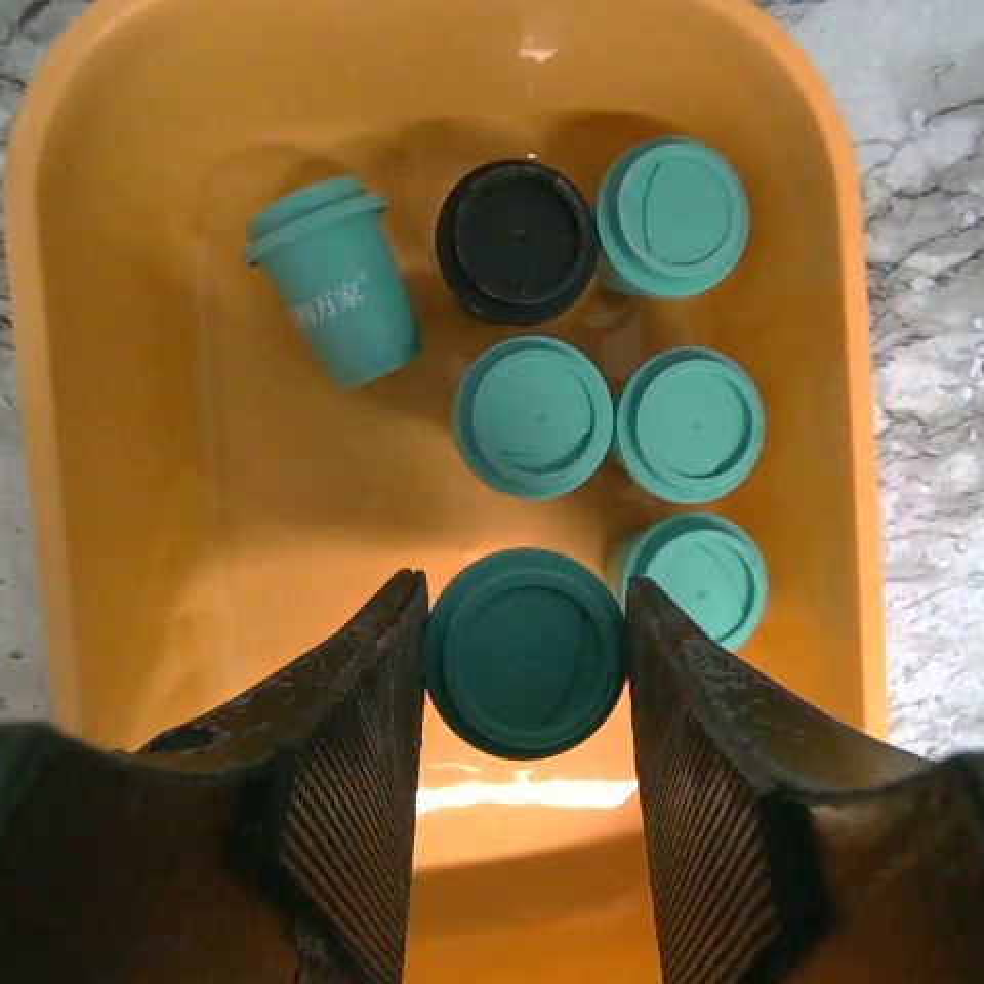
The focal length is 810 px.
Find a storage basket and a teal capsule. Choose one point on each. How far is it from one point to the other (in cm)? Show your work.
Storage basket: at (113, 431), depth ≈ 16.6 cm
Teal capsule: at (525, 661), depth ≈ 13.9 cm
Difference in the image plane ≈ 9.6 cm
Depth difference = 16.6 − 13.9 = 2.7 cm
Straight-line distance = √(difference in the image plane² + depth difference²) = √(9.6² + 2.7²) = 10.0 cm
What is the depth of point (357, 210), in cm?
17.7
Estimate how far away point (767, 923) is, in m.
0.061
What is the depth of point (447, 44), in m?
0.169
